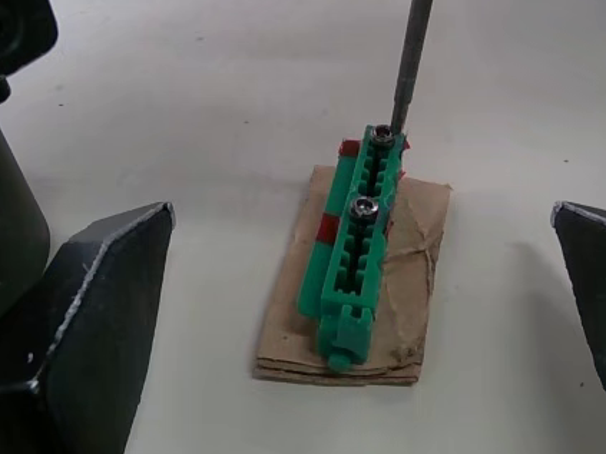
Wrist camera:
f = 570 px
How far is the green screw strip seen at <354, 254> from the spot at <580, 378>?

They're about 4.2 cm apart.

The green screw strip seen at <354, 254> is less than 20 cm from camera, true? True or false?

True

Along the viewing direction, how far away is the spot at <353, 136>?

Maybe 13.2 cm.

Estimate the distance that separates the spot at <451, 39> and the spot at <357, 401>.

I get 11.7 cm.

Give the depth of the spot at <324, 184> relative to the camera.

Roughly 12.0 cm.

The spot at <324, 184> from the spot at <70, 279>, distance?

It's about 6.2 cm.

